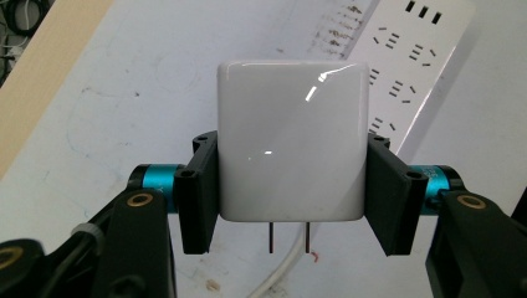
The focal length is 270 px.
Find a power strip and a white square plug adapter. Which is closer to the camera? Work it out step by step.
Power strip: pixel (410, 36), depth ~ 26.6 cm
White square plug adapter: pixel (293, 102), depth ~ 8.9 cm
Comparison: 8.9 < 26.6
Closer: white square plug adapter
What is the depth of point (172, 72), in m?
0.315
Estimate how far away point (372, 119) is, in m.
0.261
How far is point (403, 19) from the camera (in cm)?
26.8
